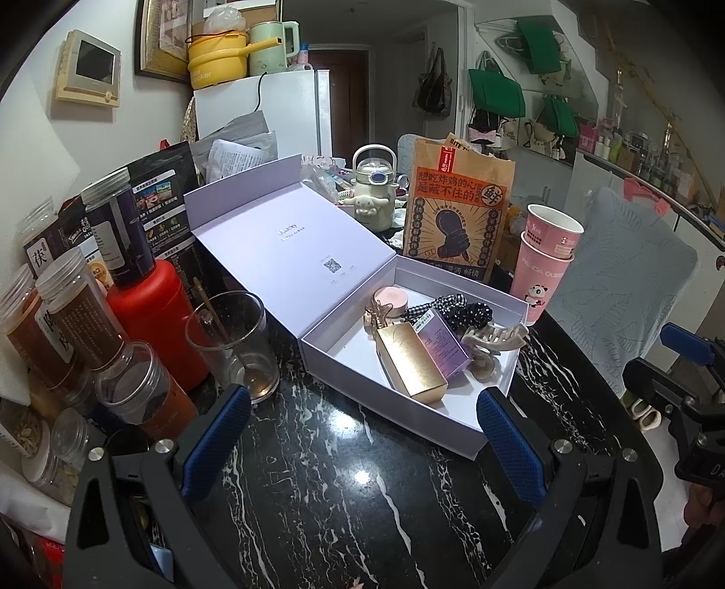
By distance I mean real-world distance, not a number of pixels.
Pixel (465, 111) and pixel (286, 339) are 2.015 metres apart.
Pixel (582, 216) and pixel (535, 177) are 0.811 metres apart.
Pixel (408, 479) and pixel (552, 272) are 0.317 metres apart.
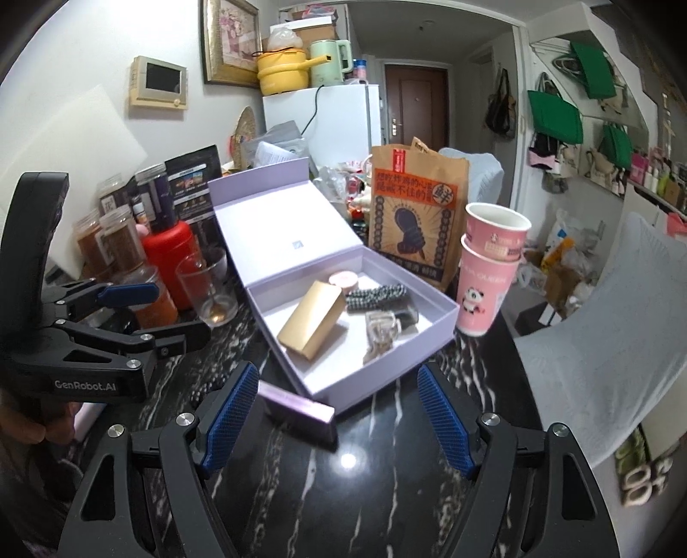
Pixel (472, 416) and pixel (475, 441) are 0.012 metres apart.
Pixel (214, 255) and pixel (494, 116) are 2.323 metres apart.
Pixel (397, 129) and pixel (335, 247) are 3.740 metres apart.
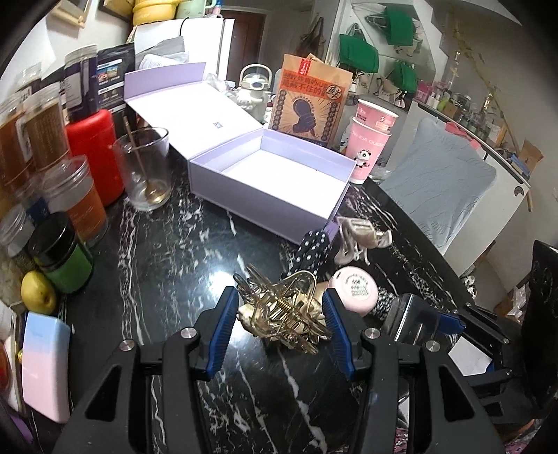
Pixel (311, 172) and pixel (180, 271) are 0.328 metres apart.
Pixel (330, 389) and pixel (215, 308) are 0.158 metres apart.
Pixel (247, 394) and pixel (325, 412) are 0.077 metres apart.
